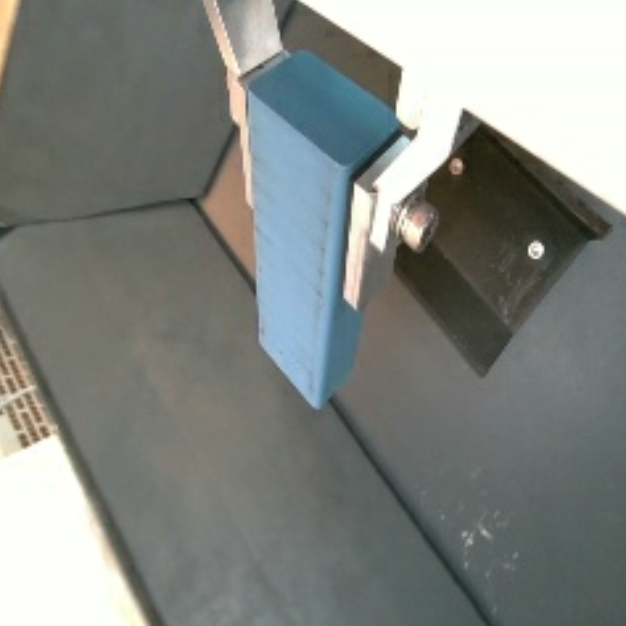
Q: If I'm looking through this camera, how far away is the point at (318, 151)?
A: approximately 11cm
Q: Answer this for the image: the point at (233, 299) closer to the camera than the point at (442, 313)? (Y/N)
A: N
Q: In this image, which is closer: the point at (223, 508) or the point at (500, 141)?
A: the point at (500, 141)
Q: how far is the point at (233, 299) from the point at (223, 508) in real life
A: approximately 16cm
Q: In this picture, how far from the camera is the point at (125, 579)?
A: approximately 34cm
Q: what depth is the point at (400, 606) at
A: approximately 35cm
